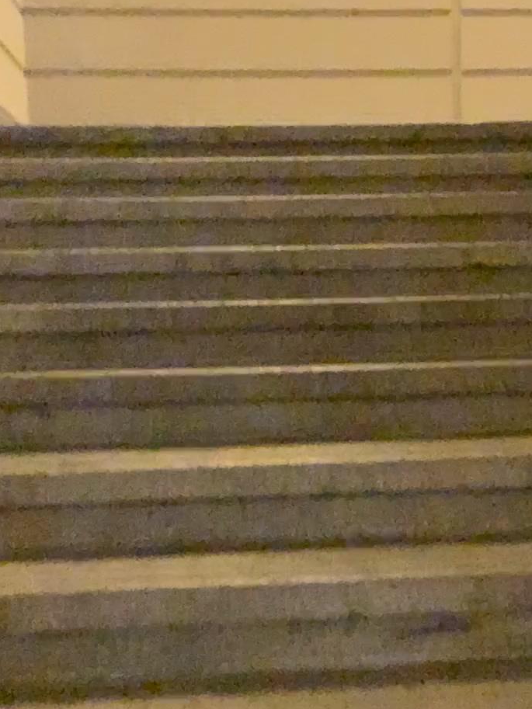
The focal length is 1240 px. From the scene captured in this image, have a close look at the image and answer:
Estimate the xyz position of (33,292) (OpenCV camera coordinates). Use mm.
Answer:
(-574, -151, 3150)

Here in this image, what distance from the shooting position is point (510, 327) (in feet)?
9.91

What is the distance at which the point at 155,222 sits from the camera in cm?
362

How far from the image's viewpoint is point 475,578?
6.61 feet

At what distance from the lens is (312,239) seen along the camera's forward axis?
3538mm

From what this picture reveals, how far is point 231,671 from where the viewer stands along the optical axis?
74.9 inches

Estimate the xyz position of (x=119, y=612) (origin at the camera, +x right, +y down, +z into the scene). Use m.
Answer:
(-0.23, 0.40, 1.93)

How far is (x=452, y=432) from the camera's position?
2.54 m

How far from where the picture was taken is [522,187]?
390cm

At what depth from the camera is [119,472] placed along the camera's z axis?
2.37m

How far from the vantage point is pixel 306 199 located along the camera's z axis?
12.5 feet

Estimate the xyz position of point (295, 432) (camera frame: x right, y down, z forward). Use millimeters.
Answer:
(59, 158, 2533)
